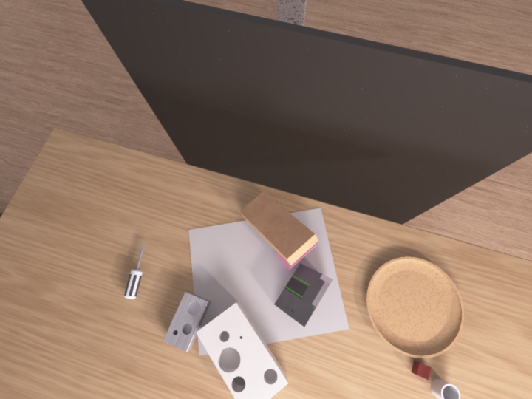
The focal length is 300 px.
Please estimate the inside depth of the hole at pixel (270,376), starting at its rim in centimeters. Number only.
2

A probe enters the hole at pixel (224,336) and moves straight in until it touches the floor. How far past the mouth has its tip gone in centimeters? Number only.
2

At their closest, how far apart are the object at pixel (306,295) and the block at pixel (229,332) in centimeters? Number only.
6

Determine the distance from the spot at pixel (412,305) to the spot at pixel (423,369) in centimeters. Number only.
11

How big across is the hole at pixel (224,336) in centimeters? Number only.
2

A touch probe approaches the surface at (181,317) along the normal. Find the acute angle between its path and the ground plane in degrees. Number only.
90

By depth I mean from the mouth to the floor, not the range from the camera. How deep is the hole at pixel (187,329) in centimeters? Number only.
2

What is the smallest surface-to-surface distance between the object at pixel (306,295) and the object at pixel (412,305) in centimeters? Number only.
8

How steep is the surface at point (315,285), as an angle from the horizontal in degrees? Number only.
44

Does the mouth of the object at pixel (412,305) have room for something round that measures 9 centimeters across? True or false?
true

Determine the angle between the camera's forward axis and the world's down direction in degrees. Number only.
18

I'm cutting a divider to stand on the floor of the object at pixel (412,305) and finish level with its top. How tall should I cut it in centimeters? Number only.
1

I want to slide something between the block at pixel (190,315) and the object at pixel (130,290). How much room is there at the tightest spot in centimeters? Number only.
10

